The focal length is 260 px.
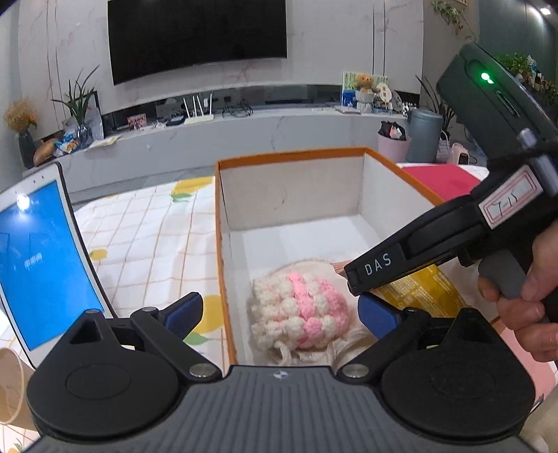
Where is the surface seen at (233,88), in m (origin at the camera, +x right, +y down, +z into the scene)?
(-0.319, -1.000, 1.587)

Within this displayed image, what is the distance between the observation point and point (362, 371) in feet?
0.194

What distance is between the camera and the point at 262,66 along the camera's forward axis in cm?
150.5

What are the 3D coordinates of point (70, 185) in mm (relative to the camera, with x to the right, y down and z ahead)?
(-1581, -363, 1484)

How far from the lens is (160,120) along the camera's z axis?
62.21 inches

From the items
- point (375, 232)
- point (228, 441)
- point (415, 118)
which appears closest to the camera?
point (228, 441)

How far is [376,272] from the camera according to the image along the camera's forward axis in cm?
11.6

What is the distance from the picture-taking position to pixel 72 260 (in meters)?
0.214

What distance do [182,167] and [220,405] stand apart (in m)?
1.743

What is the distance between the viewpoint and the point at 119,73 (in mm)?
1254

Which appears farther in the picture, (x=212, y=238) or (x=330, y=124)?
(x=330, y=124)

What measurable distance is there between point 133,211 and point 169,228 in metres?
0.114

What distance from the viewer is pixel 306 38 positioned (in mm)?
1411

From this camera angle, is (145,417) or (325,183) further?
(325,183)

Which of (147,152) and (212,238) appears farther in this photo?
(147,152)

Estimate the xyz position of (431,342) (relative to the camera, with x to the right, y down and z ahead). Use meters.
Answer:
(0.058, 0.042, 0.081)

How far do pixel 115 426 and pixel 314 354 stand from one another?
18.9 centimetres

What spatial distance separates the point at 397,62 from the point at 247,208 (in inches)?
79.62

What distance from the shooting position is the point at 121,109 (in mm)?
1505

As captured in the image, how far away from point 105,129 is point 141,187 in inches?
26.82

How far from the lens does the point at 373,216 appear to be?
13.50 inches

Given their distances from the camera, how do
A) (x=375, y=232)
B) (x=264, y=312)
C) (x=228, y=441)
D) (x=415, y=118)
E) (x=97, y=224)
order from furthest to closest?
(x=415, y=118) > (x=97, y=224) > (x=375, y=232) > (x=264, y=312) > (x=228, y=441)

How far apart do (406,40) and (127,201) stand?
218.7 cm
